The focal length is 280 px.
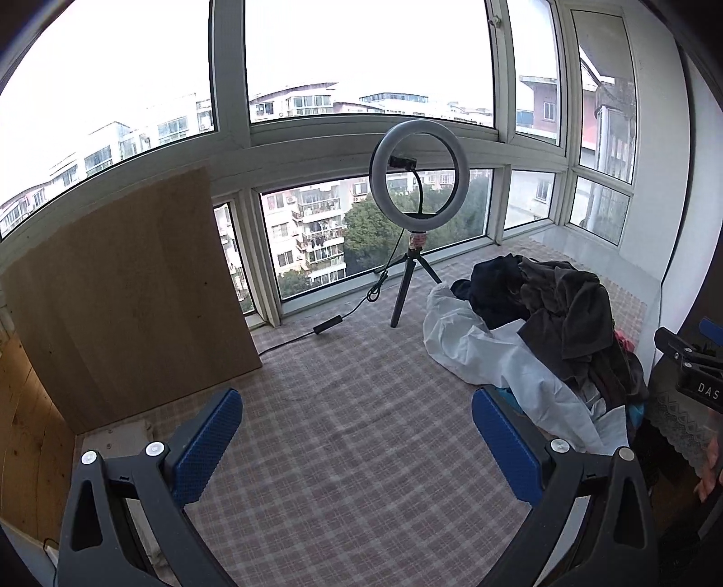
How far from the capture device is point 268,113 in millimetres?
442

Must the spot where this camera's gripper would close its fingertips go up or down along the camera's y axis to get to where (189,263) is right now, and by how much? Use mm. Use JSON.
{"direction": "up", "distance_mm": 106}

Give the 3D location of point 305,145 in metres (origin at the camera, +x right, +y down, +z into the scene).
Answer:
(-0.099, -0.301, 0.450)

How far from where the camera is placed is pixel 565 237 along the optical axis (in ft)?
3.508

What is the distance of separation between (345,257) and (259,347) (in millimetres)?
318

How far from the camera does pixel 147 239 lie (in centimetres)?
34.8

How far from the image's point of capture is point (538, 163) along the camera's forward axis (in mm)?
858

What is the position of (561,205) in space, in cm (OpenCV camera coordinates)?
(113.3, -55.6, 115.8)

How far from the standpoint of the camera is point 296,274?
2.184ft

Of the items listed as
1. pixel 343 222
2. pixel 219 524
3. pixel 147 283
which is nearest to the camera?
pixel 219 524

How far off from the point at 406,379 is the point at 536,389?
0.231 m

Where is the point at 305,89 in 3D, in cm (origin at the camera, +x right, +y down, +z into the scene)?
(-11.2, -45.9, 44.8)

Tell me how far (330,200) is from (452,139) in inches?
12.37

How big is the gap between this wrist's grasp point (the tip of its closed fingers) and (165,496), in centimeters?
10.0

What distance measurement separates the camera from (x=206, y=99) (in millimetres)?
340

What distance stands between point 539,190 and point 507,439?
4.774 ft

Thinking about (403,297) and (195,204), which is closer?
(195,204)

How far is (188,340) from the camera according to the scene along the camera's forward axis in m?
0.433

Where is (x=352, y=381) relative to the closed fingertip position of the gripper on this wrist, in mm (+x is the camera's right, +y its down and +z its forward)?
(-10, 103, 359)

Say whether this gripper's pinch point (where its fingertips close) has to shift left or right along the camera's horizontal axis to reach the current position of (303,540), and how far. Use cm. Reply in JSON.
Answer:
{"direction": "left", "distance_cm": 7.0}

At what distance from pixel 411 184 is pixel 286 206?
1.147 ft

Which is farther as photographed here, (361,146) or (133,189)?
(361,146)

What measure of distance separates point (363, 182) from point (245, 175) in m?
0.306

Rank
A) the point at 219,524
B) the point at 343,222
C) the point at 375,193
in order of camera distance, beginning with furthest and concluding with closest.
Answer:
the point at 343,222 > the point at 375,193 > the point at 219,524

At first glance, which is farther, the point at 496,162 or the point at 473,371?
the point at 496,162

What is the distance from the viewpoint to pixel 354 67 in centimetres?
46.3

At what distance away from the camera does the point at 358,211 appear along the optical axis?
667mm
